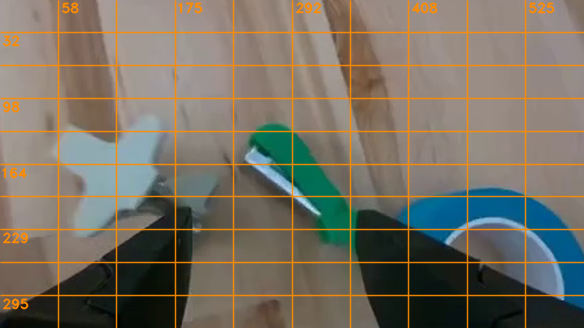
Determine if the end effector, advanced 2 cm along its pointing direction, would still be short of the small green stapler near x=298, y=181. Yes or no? Yes.
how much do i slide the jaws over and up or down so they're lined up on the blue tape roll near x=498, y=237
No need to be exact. Right: 8 cm; down: 2 cm.
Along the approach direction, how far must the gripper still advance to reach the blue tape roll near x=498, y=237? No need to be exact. Approximately 4 cm.
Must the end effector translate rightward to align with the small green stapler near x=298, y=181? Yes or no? Yes.
